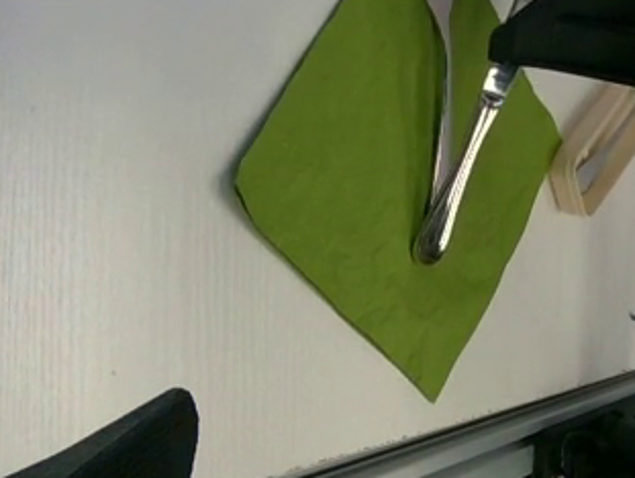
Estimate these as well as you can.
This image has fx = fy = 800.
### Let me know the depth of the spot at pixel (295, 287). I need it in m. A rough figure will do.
0.38 m

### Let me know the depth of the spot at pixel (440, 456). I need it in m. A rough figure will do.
0.47 m

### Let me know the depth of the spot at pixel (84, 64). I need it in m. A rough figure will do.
0.30 m

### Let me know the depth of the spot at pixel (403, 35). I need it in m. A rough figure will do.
0.41 m

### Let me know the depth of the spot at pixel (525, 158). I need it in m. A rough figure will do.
0.50 m

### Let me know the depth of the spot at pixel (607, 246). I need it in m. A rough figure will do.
0.60 m

